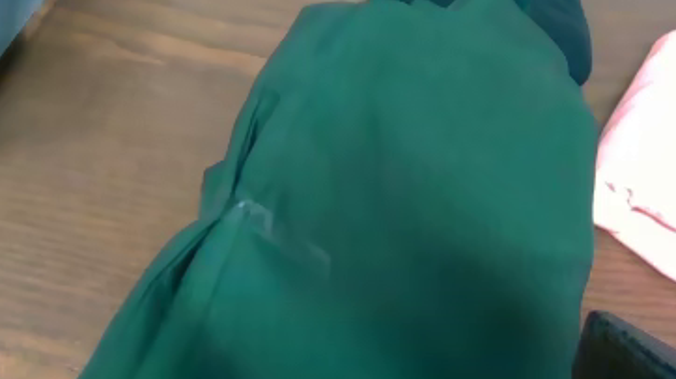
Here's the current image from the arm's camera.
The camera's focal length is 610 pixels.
> What direction, left or right, puts the gripper in line with the green garment at 393,213?
Right, judging by the image.
> Give the along-axis distance from the fingertip plane to the green garment at 393,213.
Roughly 4.7 inches ahead of the tips.
